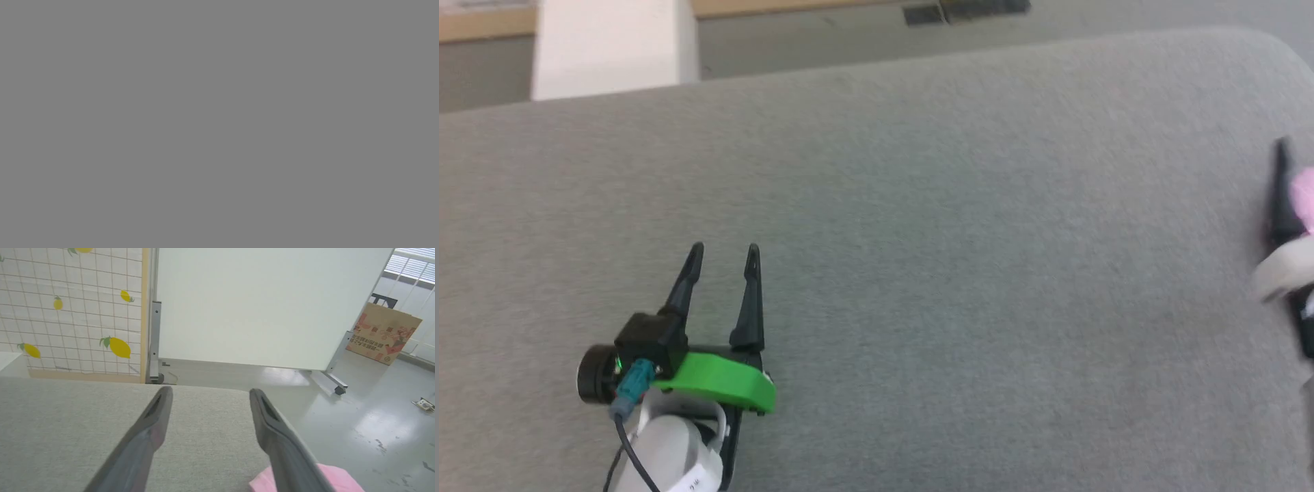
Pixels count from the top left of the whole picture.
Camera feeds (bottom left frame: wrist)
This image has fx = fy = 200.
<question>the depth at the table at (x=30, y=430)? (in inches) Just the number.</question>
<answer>8.4</answer>
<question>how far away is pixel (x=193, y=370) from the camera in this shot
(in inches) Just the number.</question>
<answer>44.7</answer>
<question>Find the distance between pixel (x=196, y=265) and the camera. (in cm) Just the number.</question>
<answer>84.6</answer>
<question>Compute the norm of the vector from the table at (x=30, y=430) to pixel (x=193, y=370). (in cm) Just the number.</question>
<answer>92.9</answer>
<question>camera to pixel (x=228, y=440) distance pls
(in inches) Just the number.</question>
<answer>11.2</answer>
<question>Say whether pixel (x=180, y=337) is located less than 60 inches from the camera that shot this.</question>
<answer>yes</answer>
